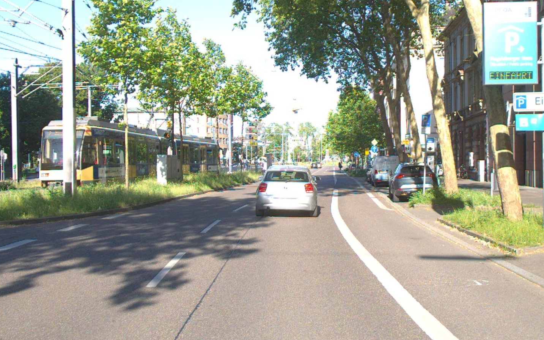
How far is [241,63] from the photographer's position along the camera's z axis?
50278 millimetres

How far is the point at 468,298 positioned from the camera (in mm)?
6965

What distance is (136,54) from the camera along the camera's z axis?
21.6 meters

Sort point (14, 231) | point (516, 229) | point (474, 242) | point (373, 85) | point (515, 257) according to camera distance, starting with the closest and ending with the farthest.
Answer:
point (515, 257)
point (516, 229)
point (474, 242)
point (14, 231)
point (373, 85)

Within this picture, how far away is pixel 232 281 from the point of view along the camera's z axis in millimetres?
7810

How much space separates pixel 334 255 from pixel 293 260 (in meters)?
0.89

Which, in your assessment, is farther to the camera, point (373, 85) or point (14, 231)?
point (373, 85)

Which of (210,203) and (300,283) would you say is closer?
(300,283)

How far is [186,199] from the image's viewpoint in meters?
24.6

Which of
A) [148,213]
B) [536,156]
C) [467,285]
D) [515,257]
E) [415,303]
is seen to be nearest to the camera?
[415,303]

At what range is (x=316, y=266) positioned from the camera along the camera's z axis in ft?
29.8

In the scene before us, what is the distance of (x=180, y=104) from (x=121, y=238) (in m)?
20.6

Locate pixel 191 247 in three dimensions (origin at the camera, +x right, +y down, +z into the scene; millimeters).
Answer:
(-1398, 1298, 10821)

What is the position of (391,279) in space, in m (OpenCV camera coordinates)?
(1.59, 1.39, 8.10)

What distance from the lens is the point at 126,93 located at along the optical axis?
2372 centimetres

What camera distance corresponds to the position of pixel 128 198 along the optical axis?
19.7m

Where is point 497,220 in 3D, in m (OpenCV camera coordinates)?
(4.68, 1.01, 12.53)

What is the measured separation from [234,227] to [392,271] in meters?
6.11

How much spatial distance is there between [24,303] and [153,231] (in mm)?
6844

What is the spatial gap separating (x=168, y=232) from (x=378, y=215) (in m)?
7.10

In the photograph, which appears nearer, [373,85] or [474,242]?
[474,242]

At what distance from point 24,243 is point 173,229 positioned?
3.36m

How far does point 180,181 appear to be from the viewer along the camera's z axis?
105ft
